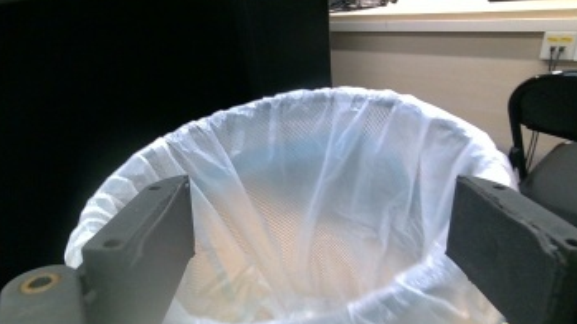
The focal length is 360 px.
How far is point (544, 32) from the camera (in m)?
1.18
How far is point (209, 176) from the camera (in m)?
0.30
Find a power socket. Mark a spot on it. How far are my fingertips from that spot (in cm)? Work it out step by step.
Where the fingertips would meet: pixel (317, 194), depth ≈ 11.2 cm
Power socket: pixel (556, 38), depth ≈ 116.1 cm
Ahead = object depth - fingertip depth = 116.1 - 11.2 = 104.9 cm
Right of the fingertips ≈ 86.3 cm
Down from the fingertips ≈ -44.4 cm
Straight-line distance = sqrt(ahead^2 + right^2 + down^2) = sqrt(104.9^2 + 86.3^2 + (-44.4)^2) = 142.9 cm
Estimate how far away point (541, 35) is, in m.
1.20
